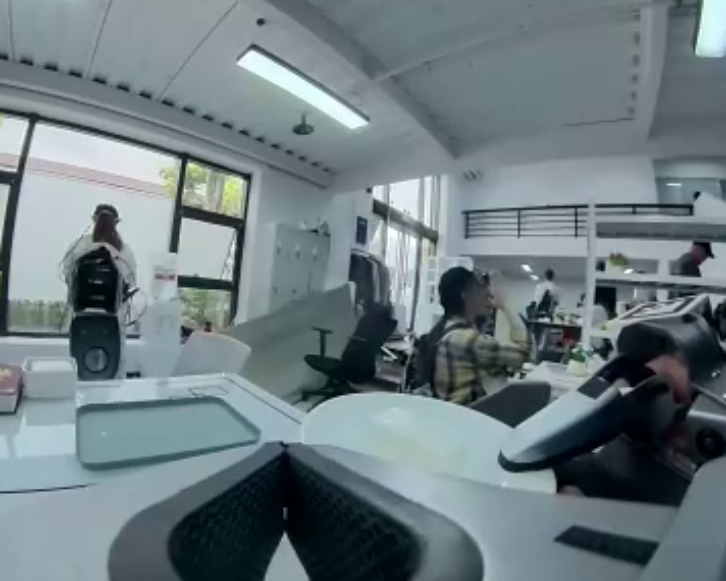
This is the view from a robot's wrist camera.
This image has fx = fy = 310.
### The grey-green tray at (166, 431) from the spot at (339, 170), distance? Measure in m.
Estimated: 4.45 m.

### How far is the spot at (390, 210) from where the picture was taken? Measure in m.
Approximately 6.29 m.

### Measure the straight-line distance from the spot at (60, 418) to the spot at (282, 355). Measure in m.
My estimate is 2.76 m.

